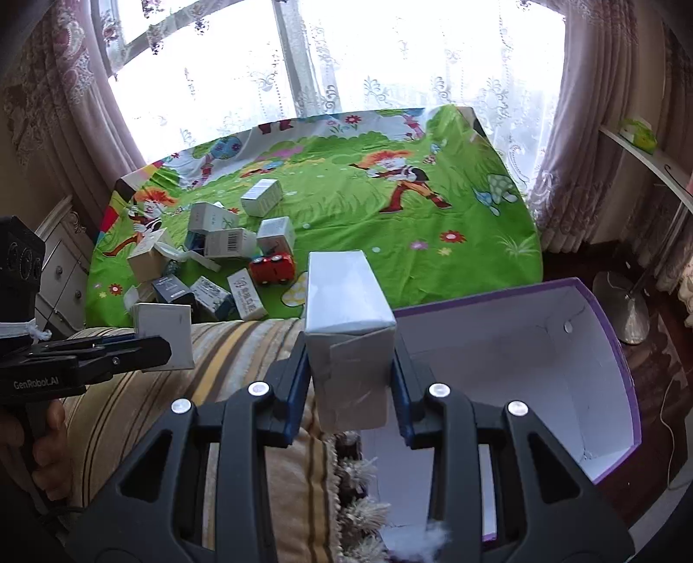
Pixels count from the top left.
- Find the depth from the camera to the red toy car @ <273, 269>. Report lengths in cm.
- 31.7 cm
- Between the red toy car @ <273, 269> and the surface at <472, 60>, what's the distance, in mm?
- 835 mm
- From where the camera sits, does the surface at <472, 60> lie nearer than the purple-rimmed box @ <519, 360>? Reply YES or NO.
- NO
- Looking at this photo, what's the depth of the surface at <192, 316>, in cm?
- 28.8 cm
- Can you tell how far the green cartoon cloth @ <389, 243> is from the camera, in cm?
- 35.2 cm
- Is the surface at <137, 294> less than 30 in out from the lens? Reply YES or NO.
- YES
